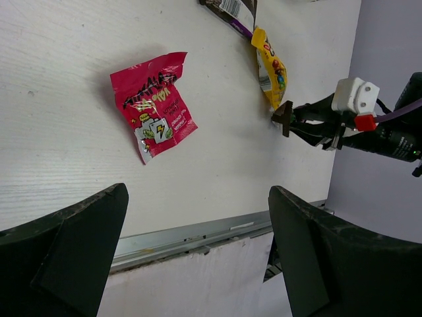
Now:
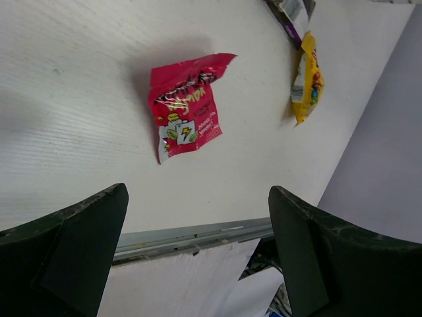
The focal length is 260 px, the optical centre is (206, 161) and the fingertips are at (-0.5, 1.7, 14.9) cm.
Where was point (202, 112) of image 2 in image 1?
[171, 110]
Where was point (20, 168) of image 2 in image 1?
[14, 181]
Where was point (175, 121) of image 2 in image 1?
[147, 121]
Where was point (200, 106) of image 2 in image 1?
[168, 104]
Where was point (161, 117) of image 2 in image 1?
[134, 120]
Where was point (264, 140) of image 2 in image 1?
[245, 131]
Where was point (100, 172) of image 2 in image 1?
[89, 177]
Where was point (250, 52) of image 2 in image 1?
[205, 52]
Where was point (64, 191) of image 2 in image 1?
[59, 198]
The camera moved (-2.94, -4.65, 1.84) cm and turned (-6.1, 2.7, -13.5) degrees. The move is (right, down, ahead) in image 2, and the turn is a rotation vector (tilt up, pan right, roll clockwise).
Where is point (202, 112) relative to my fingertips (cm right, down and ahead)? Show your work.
In image 1: (171, 110)
Lens distortion: small
With the camera's turn undone = (171, 110) rotated by (6.1, -2.7, 13.5) degrees = (174, 72)
Shift in y = 72 − 112 = -40 px
Pixels from centre = 72 − 161 = -89 px
Depth = (focal length × move down − pixels from centre × move ahead) ÷ shift = (260 × (-4.65) − (-89) × 1.84) ÷ (-40) = (-1209 − (-163.76)) ÷ (-40) = -1045.24 ÷ (-40) = 26.1 cm
Right of the camera = (x − centre x) × depth ÷ focal length = (202 − 206) × 26.1 ÷ 260 = -0.4 cm
Down from the camera = (y − centre y) × depth ÷ focal length = (112 − 161) × 26.1 ÷ 260 = -4.9 cm
From the fingertips = (right, down, depth) − fingertips = (-0.4, -4.9, 26.1) − (-0.5, 1.7, 14.9) = (0.1, -6.6, 11.2) cm
If I closed now, would that point be between the fingertips? no
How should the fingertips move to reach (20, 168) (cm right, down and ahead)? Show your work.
In image 1: (14, 181)
Lens distortion: small
With the camera's turn undone = (14, 181) rotated by (6.1, -2.7, 13.5) degrees = (-3, 105)
Shift in y = 105 − 168 = -63 px
Pixels from centre = 105 − 161 = -56 px
Depth = (focal length × move down − pixels from centre × move ahead) ÷ shift = (260 × (-4.65) − (-56) × 1.84) ÷ (-63) = (-1209 − (-103.04)) ÷ (-63) = -1105.96 ÷ (-63) = 17.6 cm
Right of the camera ≈ -12.8 cm
Down from the camera ≈ 0.5 cm
From the fingertips = (right, down, depth) − fingertips = (-12.8, 0.5, 17.6) − (-0.5, 1.7, 14.9) = (-12.3, -1.2, 2.7) cm
If I closed now, would that point be between the fingertips? no
